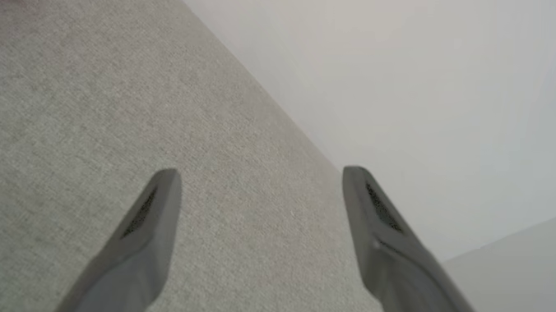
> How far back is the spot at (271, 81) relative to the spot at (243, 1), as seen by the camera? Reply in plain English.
82 mm farther.
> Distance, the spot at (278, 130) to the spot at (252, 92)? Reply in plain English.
I get 42 mm.
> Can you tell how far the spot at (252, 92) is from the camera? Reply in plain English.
Roughly 356 mm from the viewpoint.
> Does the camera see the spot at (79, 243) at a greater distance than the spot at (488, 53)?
no
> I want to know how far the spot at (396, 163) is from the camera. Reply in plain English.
Approximately 732 mm.
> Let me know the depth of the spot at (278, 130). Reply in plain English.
Estimated at 352 mm.
